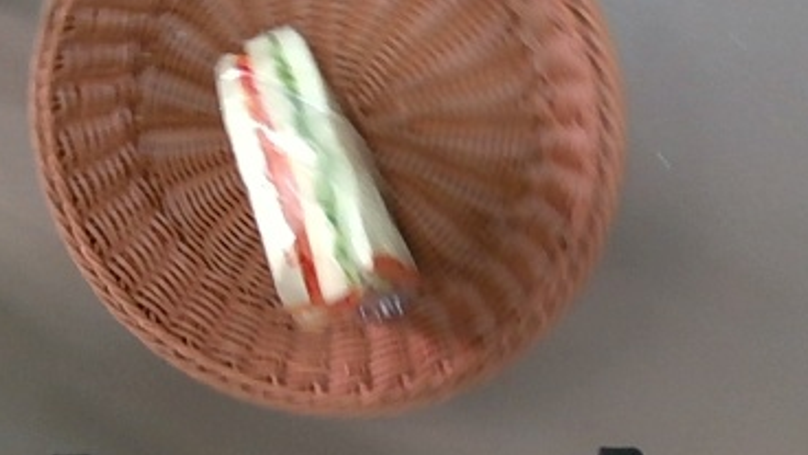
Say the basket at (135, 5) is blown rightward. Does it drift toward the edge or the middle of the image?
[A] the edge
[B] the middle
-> [B]
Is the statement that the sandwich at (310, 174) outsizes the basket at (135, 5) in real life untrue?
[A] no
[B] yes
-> [B]
